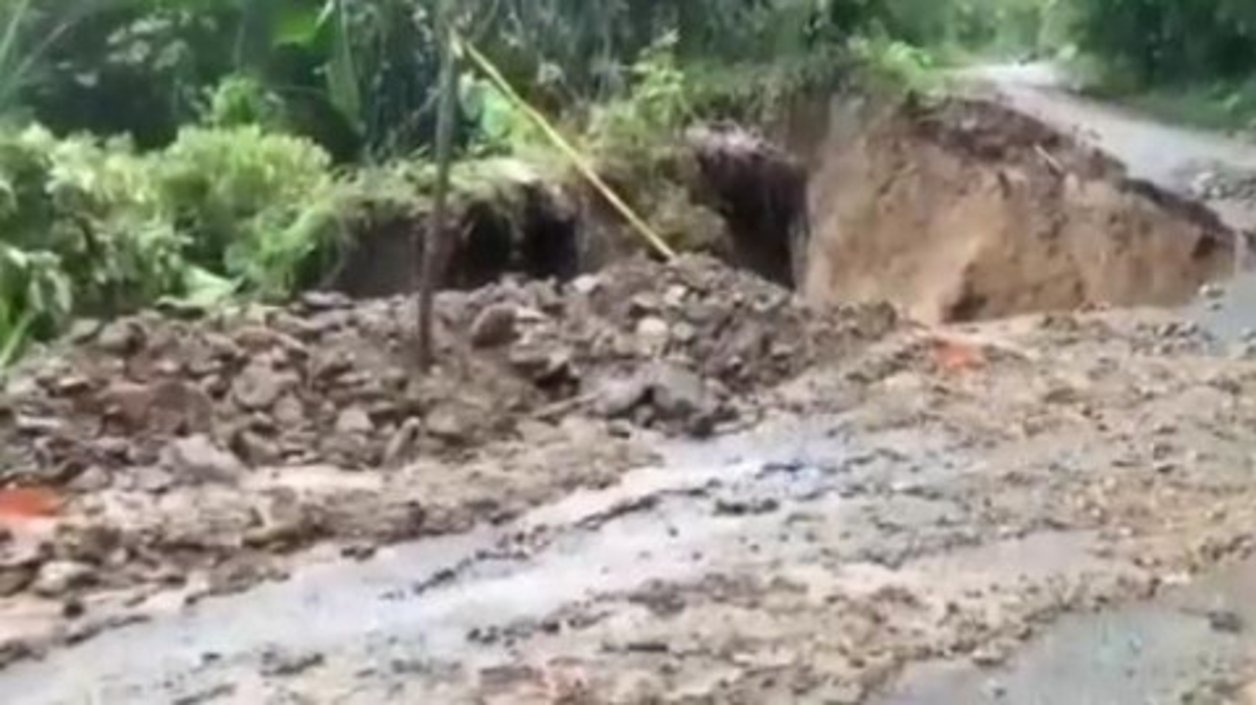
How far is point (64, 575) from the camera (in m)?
3.754
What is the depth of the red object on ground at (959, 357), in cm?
557.0
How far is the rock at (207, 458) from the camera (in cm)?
439.5
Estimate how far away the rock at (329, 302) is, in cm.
558.6
